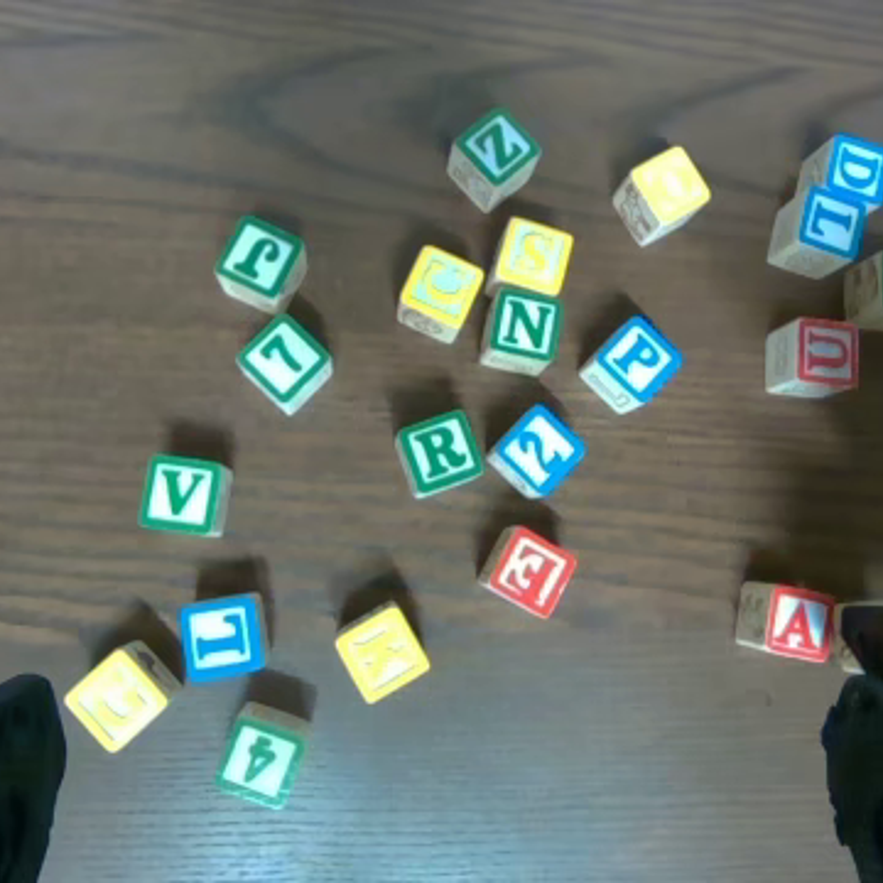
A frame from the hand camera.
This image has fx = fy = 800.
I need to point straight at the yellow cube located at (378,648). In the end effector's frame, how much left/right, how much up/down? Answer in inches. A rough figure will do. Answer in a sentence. The sideways and vertical offset from the gripper's axis to the yellow cube located at (378,648) is 1 inch to the left and 6 inches down.
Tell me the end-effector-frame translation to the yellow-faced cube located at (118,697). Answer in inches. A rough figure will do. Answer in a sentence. It's 5 inches to the left, 6 inches down and 7 inches forward.
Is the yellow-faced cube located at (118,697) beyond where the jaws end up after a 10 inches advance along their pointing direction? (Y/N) N
